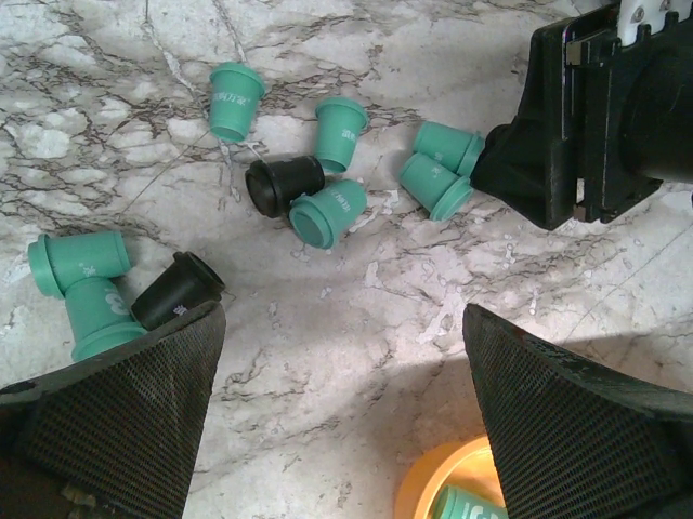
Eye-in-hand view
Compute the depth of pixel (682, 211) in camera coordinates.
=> Maybe 13.3in.
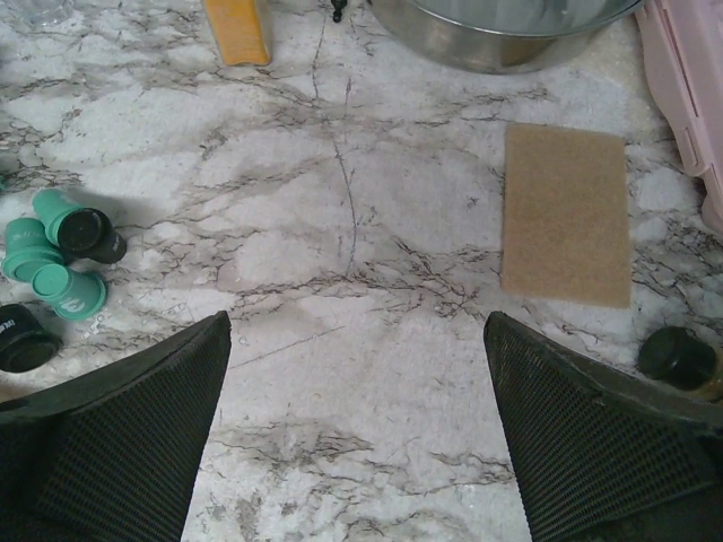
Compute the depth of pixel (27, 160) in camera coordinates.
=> Maybe 14.2in.
